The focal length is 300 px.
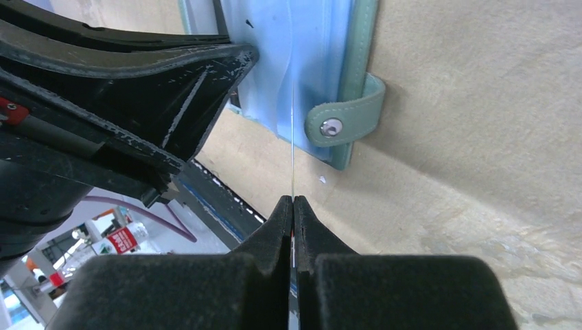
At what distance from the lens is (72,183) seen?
133 mm

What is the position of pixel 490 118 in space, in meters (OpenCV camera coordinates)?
(0.077, -0.020, 0.117)

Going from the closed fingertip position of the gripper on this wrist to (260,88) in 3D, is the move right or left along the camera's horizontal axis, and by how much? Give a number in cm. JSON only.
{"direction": "left", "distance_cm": 2.2}

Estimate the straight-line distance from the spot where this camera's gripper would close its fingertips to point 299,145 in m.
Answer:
0.06

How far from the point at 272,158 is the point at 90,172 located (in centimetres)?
13.3

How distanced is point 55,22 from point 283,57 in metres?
0.10

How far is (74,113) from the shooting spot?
0.11 m

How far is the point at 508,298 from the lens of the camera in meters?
0.15

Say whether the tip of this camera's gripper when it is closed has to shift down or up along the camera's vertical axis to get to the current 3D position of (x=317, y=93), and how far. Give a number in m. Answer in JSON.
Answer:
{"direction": "up", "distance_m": 0.056}

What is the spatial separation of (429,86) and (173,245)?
0.65 metres

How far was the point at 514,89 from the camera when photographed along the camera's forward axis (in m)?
0.11

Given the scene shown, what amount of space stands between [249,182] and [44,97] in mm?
192

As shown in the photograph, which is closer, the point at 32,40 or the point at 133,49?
the point at 32,40

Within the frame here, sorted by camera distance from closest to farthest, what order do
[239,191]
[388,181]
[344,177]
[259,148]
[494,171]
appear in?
1. [494,171]
2. [388,181]
3. [344,177]
4. [259,148]
5. [239,191]

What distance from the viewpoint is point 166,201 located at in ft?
0.52

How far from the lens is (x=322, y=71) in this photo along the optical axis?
0.15 meters

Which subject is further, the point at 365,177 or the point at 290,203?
the point at 365,177

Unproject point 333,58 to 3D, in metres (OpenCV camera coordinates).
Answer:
(0.018, -0.055, 0.145)

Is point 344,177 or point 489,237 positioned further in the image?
point 344,177

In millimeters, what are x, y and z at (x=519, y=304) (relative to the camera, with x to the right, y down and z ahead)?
(110, 66, 146)

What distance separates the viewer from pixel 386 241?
191mm

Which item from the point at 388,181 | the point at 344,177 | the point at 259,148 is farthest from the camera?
the point at 259,148

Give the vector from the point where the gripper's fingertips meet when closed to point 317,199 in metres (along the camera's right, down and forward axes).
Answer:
(0.017, 0.006, 0.072)

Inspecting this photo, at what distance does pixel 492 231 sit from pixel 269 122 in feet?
0.47

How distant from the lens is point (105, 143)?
0.13 metres

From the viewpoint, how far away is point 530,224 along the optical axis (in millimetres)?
125

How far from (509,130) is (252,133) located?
176 mm
